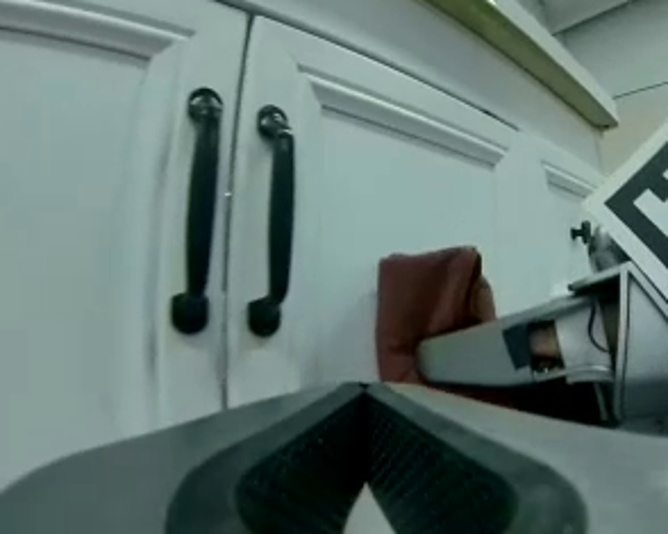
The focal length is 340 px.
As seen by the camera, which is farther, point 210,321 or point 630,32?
point 630,32

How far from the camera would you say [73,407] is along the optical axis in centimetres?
13.8

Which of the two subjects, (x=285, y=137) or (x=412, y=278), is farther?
(x=412, y=278)

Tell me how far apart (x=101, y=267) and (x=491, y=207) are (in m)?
0.303

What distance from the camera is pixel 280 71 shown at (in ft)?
0.606

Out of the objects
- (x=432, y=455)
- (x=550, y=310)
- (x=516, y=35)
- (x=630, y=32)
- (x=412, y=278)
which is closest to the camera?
(x=432, y=455)

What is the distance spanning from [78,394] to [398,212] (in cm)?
21.6

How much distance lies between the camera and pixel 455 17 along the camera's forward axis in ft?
0.897

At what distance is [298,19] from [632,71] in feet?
9.936

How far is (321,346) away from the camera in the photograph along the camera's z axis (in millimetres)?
204

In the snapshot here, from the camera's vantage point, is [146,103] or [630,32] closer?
[146,103]

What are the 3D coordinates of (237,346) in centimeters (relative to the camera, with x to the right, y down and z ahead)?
(-5.0, 4.2, 17.6)

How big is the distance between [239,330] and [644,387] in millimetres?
181

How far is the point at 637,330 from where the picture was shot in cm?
10.3

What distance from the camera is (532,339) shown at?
0.142 m

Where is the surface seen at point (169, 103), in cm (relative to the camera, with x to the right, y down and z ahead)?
(-8.7, -8.2, 15.5)

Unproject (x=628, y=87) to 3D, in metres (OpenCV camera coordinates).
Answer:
(2.193, -1.265, 1.807)

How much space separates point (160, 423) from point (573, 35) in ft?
12.115

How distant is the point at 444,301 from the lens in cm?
19.0

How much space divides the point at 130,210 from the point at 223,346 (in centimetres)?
8.1

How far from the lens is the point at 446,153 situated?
0.878 feet

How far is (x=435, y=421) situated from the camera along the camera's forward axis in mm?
87

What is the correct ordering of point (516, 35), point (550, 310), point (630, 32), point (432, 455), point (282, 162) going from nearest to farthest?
point (432, 455), point (550, 310), point (282, 162), point (516, 35), point (630, 32)
